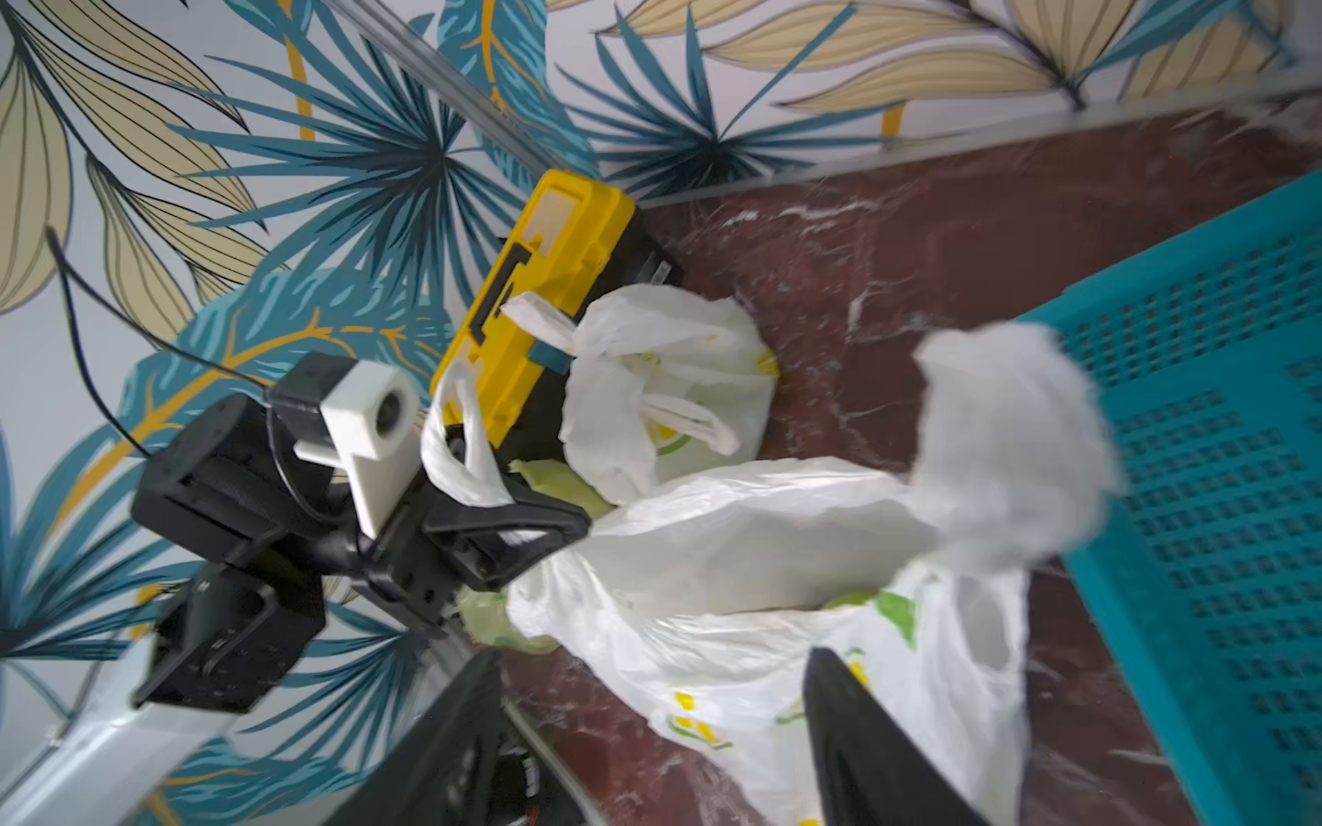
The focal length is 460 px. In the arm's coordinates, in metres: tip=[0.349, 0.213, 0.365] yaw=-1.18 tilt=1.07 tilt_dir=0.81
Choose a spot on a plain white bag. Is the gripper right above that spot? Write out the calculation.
Plain white bag: pixel (664, 379)
Spot straight below the gripper: (934, 665)
Gap right in the image ≈ -0.155 m
Gap up in the image ≈ 0.224 m
Image right, in the arm's axes = (cos(yaw), sin(yaw)) = (cos(-1.18), sin(-1.18)) = (0.381, -0.925)
Image up, in the arm's axes = (-sin(yaw), cos(yaw)) = (0.925, 0.381)
Move = gap right × image right + gap up × image up = -0.155 × (0.381, -0.925) + 0.224 × (0.925, 0.381) = (0.148, 0.229) m
Target = tip + move = (0.349, 0.213) + (0.148, 0.229) = (0.497, 0.442) m
Distance to move = √(0.148² + 0.229²) = 0.273 m
Lined up (within 0.02 m)? 0.273 ≥ 0.02, so no
